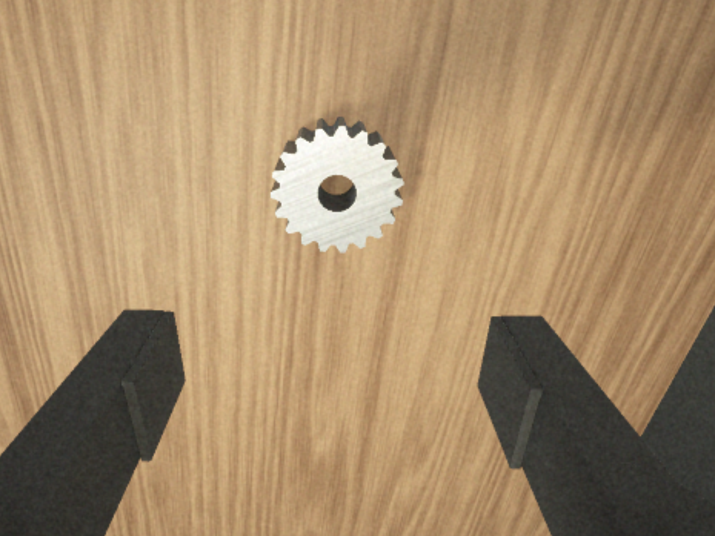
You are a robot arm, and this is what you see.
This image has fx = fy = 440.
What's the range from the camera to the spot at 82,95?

157 millimeters

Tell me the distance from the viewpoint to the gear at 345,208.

168 millimeters

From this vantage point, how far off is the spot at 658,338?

230 millimeters

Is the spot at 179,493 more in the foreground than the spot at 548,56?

no

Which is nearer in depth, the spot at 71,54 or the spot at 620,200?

the spot at 71,54

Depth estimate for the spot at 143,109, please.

161 millimeters

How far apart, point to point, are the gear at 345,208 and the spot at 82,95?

110 millimeters

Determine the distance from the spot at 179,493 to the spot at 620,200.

287 millimeters

